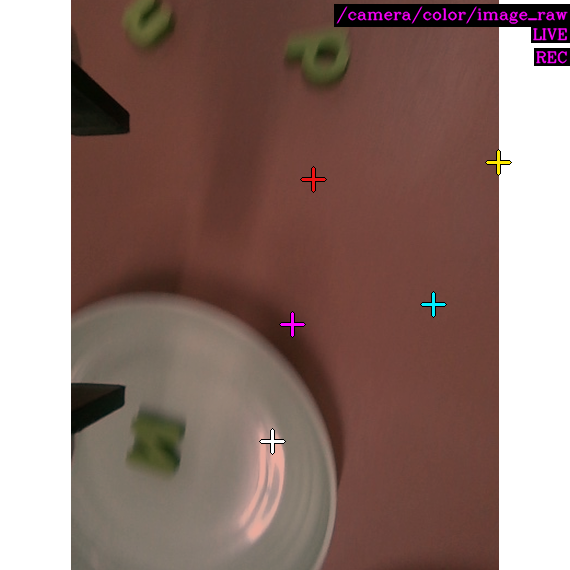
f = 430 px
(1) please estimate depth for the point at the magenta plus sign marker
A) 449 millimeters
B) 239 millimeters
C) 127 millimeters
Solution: B)
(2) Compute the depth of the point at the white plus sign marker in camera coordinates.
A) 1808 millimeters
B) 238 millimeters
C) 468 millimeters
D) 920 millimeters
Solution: B)
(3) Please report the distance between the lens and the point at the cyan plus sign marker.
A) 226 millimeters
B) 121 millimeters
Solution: A)
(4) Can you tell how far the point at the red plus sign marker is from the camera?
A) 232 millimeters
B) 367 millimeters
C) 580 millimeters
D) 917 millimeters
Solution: A)
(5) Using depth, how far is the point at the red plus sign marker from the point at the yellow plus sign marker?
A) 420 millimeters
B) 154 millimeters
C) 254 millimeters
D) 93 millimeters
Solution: D)
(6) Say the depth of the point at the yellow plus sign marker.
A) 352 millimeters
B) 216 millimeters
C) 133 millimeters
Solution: B)
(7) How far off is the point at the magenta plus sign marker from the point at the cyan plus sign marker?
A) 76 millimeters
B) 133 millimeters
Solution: A)
